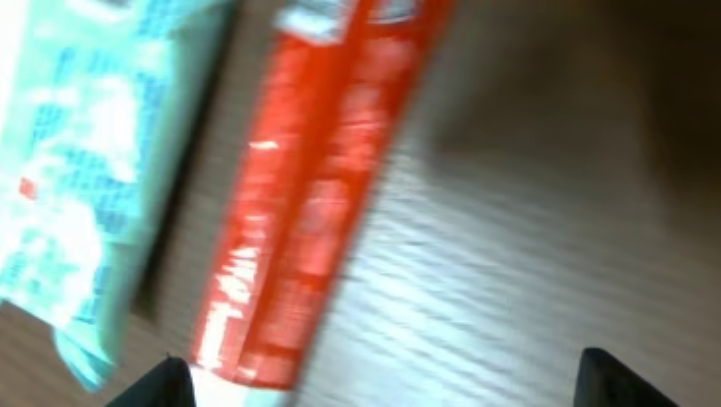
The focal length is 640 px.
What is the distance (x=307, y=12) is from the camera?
0.125 metres

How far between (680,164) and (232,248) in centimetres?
9.4

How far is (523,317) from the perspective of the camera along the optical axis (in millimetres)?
137

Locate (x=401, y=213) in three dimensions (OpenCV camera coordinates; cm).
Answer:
(0.9, 0.2, 14.1)

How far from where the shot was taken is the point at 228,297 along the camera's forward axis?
14.7 cm

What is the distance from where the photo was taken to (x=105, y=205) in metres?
0.144

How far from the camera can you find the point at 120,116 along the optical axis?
0.136 metres

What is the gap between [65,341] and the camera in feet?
0.541

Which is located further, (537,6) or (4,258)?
(4,258)

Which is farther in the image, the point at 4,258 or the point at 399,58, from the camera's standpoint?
the point at 4,258

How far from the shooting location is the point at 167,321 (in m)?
0.175

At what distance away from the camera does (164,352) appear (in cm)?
17.9

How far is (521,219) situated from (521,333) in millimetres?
26

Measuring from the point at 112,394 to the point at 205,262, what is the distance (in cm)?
6.0

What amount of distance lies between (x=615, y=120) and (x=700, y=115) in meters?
0.015

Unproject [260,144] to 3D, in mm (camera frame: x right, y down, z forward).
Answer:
(-21, -13, 135)

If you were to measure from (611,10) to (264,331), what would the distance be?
0.329ft

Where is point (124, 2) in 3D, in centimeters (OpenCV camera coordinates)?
(-4.8, -4.1, 12.9)

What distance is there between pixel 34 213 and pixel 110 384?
66mm

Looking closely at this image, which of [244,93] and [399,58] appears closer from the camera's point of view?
[399,58]

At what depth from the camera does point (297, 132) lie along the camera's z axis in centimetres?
13.2
